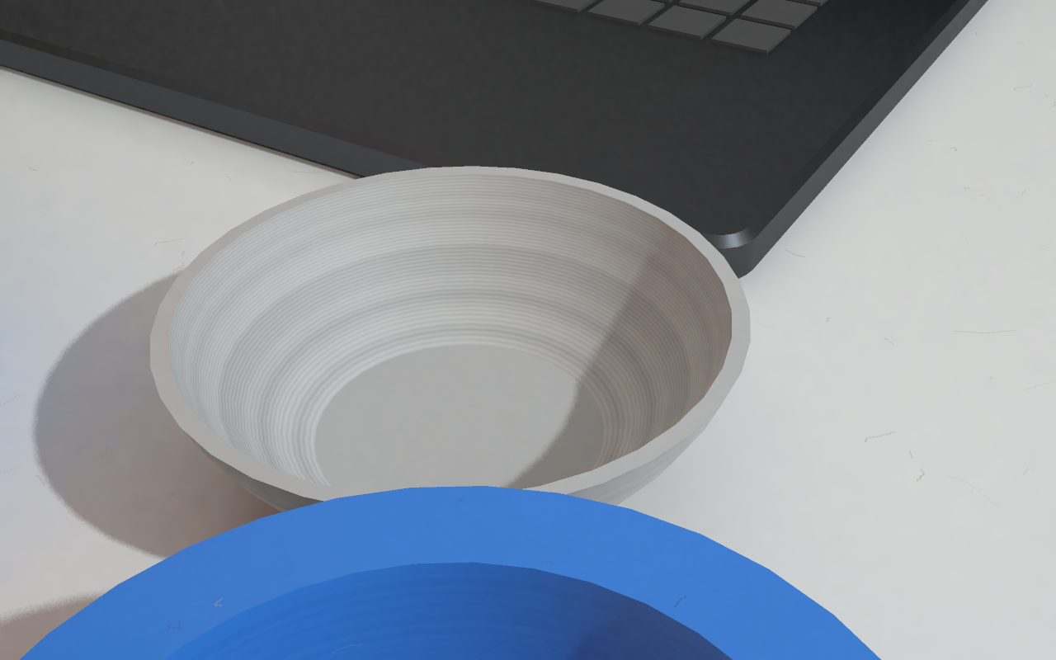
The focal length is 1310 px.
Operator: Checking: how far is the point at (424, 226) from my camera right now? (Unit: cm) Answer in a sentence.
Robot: The camera is 25.6 cm from the point at (424, 226).
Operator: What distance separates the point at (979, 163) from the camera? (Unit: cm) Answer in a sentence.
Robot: The camera is 31.8 cm from the point at (979, 163).
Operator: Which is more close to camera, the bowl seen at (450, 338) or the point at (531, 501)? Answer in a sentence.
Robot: It looks like the point at (531, 501) is nearer.
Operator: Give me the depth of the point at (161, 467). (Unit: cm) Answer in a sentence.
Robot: The camera is 23.2 cm from the point at (161, 467).
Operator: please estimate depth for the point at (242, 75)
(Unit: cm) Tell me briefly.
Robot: Approximately 33.7 cm.
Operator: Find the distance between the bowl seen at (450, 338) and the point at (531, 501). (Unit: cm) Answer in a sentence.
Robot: I'd say 10.3 cm.
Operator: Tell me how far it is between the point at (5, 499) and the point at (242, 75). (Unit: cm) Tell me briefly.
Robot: approx 14.7 cm
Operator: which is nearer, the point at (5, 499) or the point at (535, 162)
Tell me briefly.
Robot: Should be the point at (5, 499).
